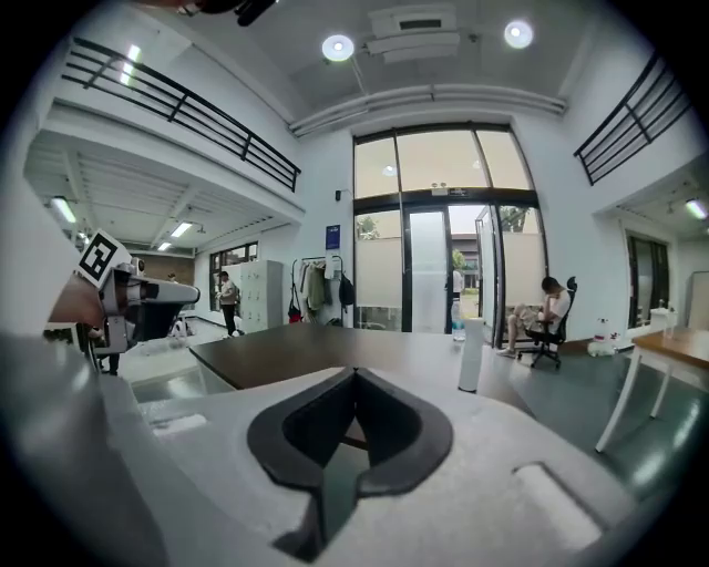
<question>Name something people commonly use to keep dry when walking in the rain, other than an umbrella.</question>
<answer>A raincoat</answer>
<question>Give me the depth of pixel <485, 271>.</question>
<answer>about 8.5 ft</answer>
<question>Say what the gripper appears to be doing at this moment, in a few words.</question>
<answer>Holding nothing, near a table</answer>
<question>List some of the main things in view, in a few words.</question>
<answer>Tables, office chair, lockers, clothes rack, people, robot arm</answer>
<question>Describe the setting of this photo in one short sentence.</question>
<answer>It is a bright, high-ceilinged indoor space with white walls and tall glass doors.</answer>
